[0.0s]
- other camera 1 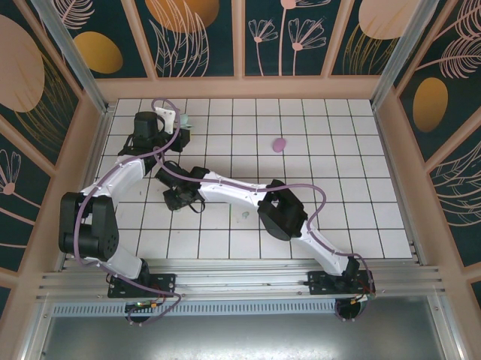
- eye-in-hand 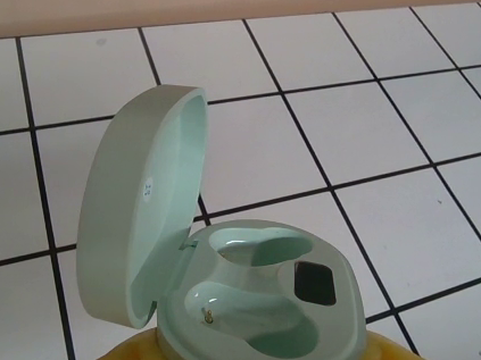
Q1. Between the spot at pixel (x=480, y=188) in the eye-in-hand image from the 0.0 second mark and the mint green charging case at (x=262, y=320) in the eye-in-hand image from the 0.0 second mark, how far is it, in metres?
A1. Best guess: 0.344 meters.

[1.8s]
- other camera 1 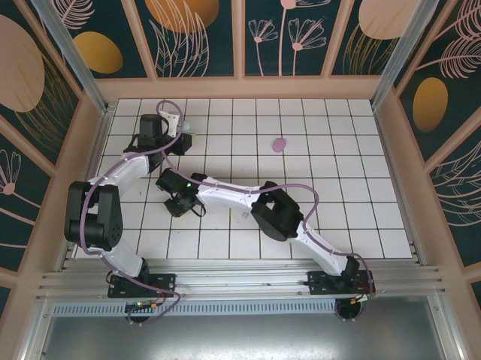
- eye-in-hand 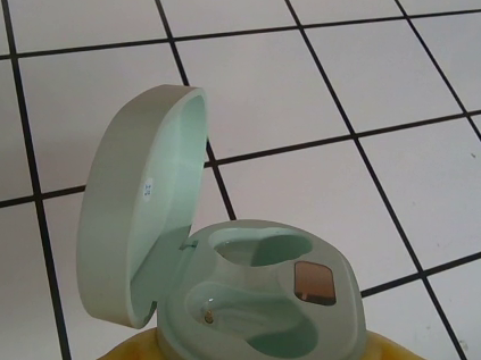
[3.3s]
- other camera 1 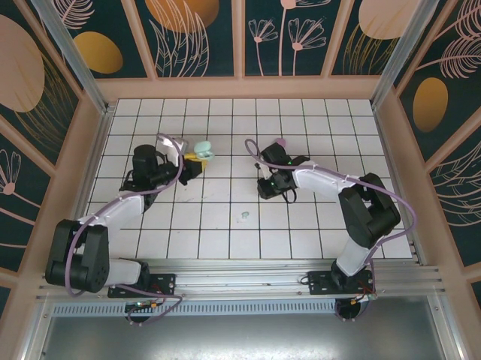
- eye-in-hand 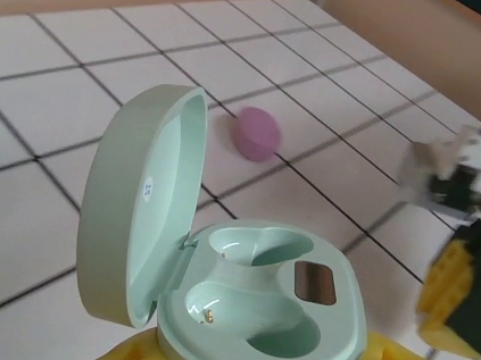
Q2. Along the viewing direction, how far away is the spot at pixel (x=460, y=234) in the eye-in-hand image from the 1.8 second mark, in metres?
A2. Around 0.282 meters.

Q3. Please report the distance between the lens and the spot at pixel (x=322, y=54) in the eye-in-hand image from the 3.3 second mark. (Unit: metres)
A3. About 0.659 meters from the camera.

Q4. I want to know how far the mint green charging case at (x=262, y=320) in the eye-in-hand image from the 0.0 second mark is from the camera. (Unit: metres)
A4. It's about 0.085 meters away.

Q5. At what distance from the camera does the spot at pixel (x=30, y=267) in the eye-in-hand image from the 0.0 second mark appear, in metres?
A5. 0.270 meters.

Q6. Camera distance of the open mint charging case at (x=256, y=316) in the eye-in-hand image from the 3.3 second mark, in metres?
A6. Maybe 0.086 meters.

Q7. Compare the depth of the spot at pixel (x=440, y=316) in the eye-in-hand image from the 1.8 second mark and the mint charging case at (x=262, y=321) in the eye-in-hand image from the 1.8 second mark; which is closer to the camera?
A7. the mint charging case at (x=262, y=321) in the eye-in-hand image from the 1.8 second mark

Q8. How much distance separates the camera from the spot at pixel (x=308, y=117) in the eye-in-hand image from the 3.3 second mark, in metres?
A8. Somewhere near 0.515 meters.

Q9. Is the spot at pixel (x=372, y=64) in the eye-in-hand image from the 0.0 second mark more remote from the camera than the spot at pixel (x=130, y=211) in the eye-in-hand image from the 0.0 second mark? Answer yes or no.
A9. yes

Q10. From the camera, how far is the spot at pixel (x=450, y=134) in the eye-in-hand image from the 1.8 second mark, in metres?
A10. 0.322 meters from the camera.

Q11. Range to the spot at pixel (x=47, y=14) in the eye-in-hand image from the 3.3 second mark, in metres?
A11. Estimated at 0.490 meters.

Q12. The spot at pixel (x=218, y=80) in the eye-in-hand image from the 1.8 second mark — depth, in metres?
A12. I'd say 0.304 meters.

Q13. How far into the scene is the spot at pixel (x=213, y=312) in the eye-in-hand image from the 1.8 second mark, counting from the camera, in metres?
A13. It's roughly 0.086 meters from the lens.

